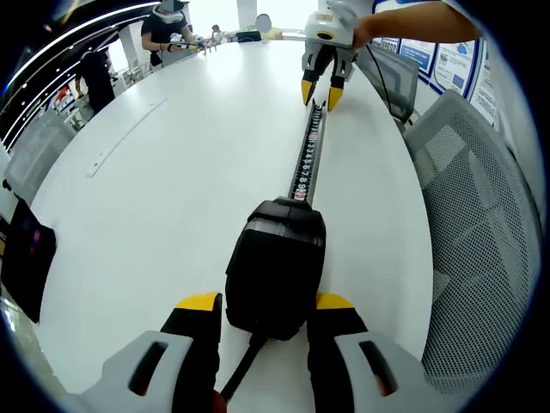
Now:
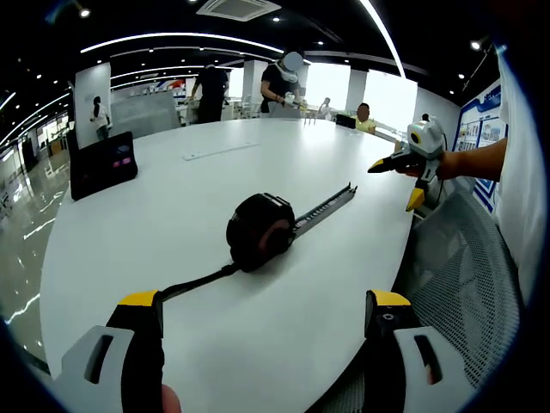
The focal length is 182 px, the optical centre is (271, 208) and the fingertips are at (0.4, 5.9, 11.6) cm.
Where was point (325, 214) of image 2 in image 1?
[317, 156]
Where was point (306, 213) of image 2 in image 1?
[295, 174]
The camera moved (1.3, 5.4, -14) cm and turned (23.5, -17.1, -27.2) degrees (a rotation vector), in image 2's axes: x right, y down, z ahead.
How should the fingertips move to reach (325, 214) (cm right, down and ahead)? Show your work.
In image 1: (317, 156)
Lens distortion: small
Corrected for the turn = (317, 156) rotated by (-23.5, 17.1, 27.2) degrees = (383, 273)
Shift in y = 273 - 214 = 59 px
Pixels from centre = 273 - 208 = 65 px
Depth = (focal length * move down - pixels from centre * move ahead) / shift = (182 * 5.4 - 65 * (-14)) / 59 = (982.8 - (-910)) / 59 = 1892.8 / 59 = 32.1 cm
Right of the camera ≈ 9.9 cm
Down from the camera ≈ 1.2 cm
From the fingertips = (right, down, depth) - fingertips = (9.9, 1.2, 32.1) - (0.4, 5.9, 11.6) = (9.5, -4.7, 20.5) cm
If I closed now, would that point be between the fingertips? no
